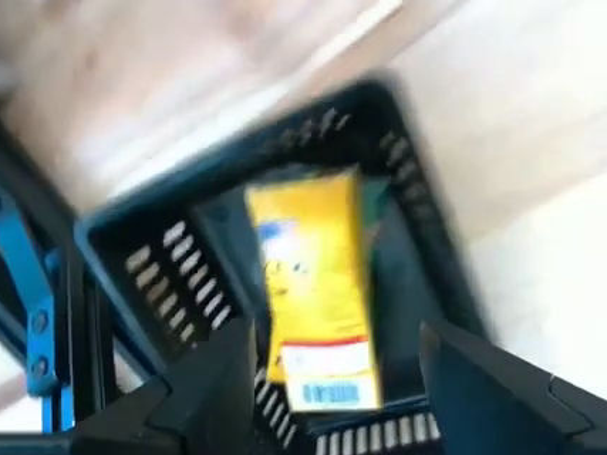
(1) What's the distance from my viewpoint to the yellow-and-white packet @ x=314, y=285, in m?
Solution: 0.167 m
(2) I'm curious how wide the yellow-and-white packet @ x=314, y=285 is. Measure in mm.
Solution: 38 mm
